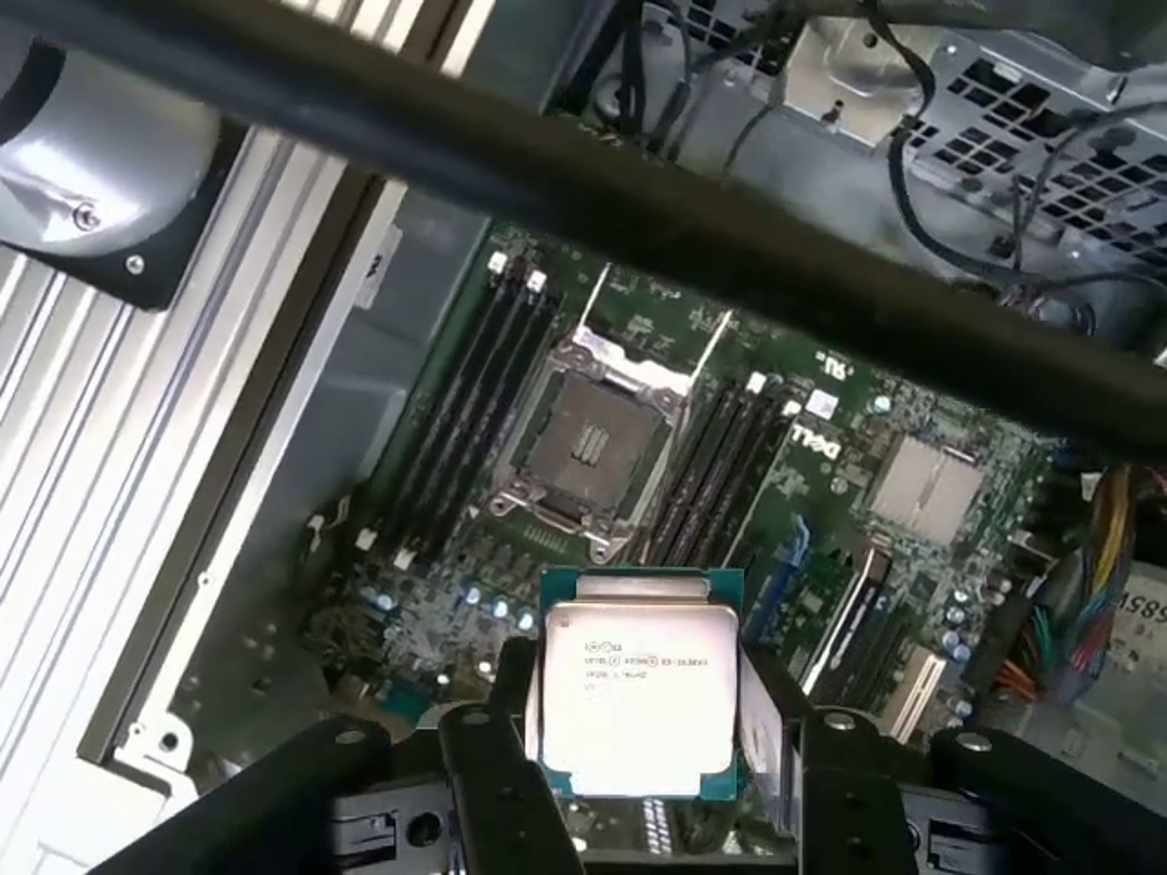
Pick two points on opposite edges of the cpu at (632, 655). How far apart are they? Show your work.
Physical size ≈ 5.0 cm
Edge pixels: (629, 796), (635, 569)
Apparent size = sqrt((635 - 629)^2 + (796 - 569)^2) = 227 px
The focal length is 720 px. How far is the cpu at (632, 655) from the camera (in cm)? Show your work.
Depth = focal length * physical size / apparent size = 720 * 5.0 / 227 = 15.9 cm
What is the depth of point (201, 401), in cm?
38.0
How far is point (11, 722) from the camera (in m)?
0.388
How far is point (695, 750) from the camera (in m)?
0.159
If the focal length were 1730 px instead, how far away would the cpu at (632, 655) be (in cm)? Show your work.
Depth = focal length * physical size / apparent size = 1730 * 5.0 / 227 = 38.1 cm
